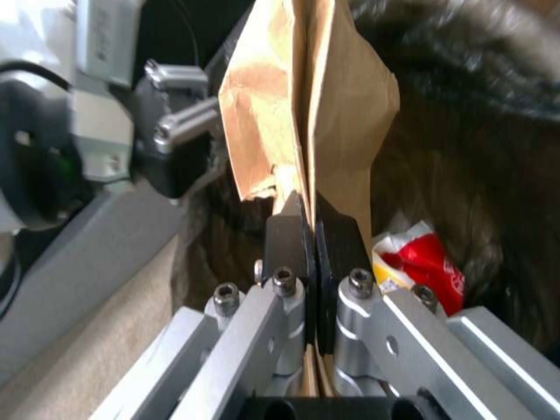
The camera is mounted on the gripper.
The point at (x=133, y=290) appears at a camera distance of 75 centimeters.
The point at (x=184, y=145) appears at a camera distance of 19 centimeters.
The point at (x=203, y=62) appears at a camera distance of 62 centimeters.
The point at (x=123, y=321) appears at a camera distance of 73 centimeters.
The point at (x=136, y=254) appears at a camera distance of 71 centimeters.
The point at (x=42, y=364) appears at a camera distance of 81 centimeters.
